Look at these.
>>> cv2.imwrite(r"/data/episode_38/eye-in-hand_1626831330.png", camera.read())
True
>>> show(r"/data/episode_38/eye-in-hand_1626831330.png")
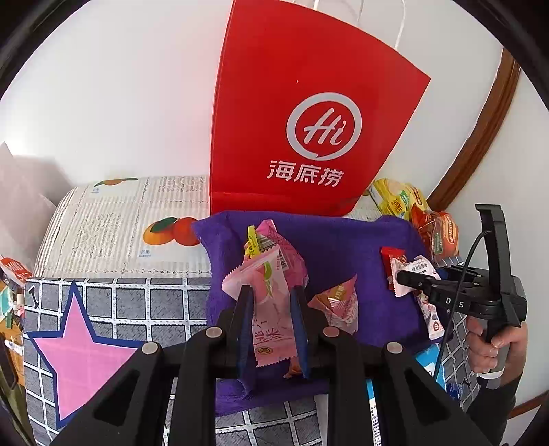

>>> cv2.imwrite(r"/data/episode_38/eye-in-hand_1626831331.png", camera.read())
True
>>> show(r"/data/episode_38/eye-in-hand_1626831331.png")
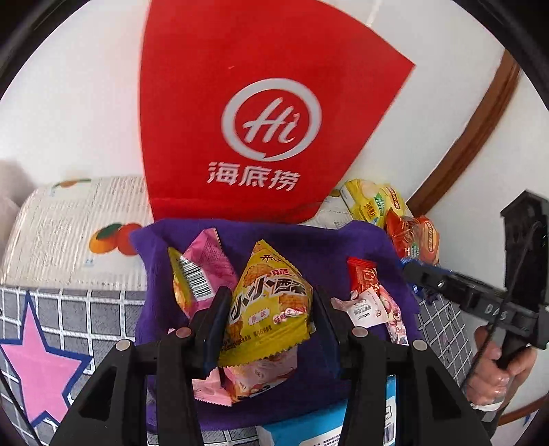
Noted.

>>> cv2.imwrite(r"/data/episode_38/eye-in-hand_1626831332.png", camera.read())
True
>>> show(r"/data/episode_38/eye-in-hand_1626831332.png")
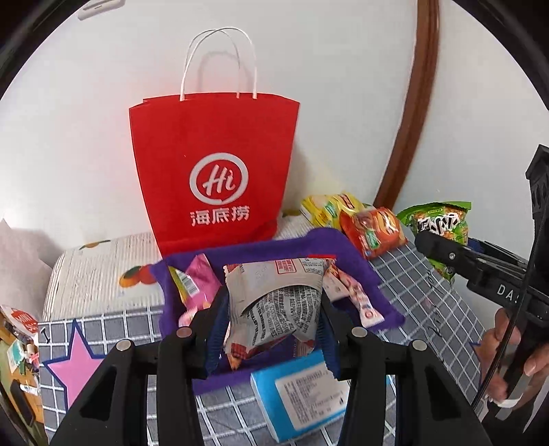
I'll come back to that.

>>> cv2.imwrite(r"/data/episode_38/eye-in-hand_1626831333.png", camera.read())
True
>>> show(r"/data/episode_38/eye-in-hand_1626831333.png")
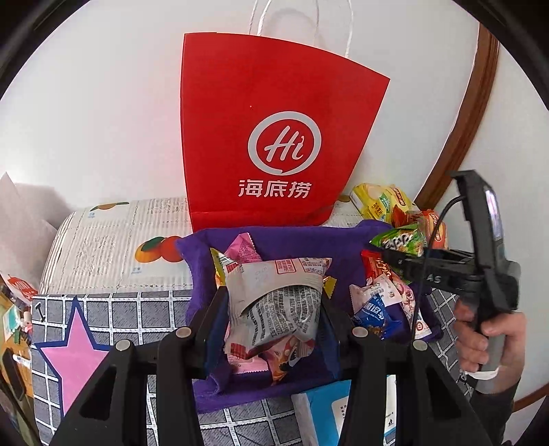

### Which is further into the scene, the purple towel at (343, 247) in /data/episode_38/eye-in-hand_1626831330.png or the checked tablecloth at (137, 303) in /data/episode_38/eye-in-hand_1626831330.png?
Probably the purple towel.

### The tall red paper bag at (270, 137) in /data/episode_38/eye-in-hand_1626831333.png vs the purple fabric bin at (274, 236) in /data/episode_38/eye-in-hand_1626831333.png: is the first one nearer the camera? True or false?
true

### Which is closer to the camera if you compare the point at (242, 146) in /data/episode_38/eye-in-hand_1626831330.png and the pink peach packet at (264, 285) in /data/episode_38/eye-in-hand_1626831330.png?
The pink peach packet at (264, 285) in /data/episode_38/eye-in-hand_1626831330.png, by the look of it.

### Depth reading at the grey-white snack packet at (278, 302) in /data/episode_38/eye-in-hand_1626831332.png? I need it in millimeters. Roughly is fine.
Its depth is about 99 mm.

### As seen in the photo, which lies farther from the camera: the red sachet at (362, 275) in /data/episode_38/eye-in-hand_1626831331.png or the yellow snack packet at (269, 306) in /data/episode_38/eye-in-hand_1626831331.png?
The red sachet is the farther one.

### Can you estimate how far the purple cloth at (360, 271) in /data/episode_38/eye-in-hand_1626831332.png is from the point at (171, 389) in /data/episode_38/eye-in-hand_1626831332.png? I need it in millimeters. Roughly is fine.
The distance is about 366 mm.

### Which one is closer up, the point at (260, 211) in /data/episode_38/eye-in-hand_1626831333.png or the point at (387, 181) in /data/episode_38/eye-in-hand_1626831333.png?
The point at (260, 211) in /data/episode_38/eye-in-hand_1626831333.png, I think.

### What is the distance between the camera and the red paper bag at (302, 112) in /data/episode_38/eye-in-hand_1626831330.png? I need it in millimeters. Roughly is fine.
About 176 mm.

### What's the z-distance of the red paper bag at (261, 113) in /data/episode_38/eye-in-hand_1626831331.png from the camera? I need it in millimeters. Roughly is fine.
I'd say 150 mm.

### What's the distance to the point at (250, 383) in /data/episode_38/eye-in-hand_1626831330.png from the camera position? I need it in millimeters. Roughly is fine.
145 mm from the camera.

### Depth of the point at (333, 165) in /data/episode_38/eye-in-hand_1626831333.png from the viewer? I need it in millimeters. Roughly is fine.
About 259 mm from the camera.

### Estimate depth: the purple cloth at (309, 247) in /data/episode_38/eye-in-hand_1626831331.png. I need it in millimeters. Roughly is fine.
I'd say 278 mm.

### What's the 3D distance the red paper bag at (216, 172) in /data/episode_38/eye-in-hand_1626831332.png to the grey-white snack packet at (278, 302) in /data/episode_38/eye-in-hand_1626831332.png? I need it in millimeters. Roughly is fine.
Looks like 228 mm.

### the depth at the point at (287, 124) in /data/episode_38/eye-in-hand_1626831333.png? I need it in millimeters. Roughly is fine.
199 mm from the camera.

